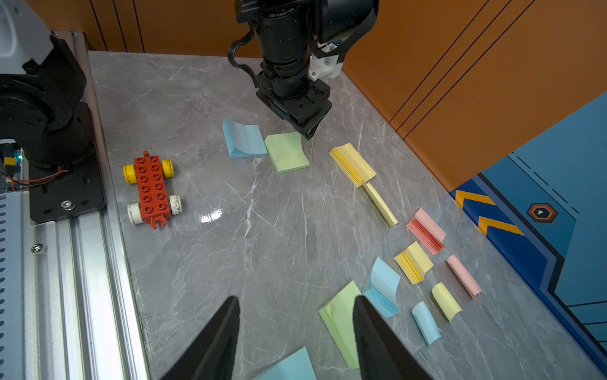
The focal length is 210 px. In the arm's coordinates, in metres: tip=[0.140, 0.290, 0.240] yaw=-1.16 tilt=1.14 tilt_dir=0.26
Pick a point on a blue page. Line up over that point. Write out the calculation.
Blue page: pixel (289, 364)
Spot straight below the gripper: (241, 341)
Error right in the image ≈ 0.060 m
Error up in the image ≈ -0.022 m
Image right, in the arm's axes = (cos(yaw), sin(yaw)) = (cos(-1.16), sin(-1.16)) = (0.399, -0.917)
Image up, in the arm's axes = (-sin(yaw), cos(yaw)) = (0.917, 0.399)
Move = error right × image right + error up × image up = 0.060 × (0.399, -0.917) + (-0.022) × (0.917, 0.399) = (0.004, -0.064) m
Target = tip + move = (0.140, 0.290) + (0.004, -0.064) = (0.144, 0.226) m
Distance to move = √(0.004² + (-0.064)²) = 0.064 m
Lined up to begin with (within 0.02 m)? 0.064 ≥ 0.02, so no
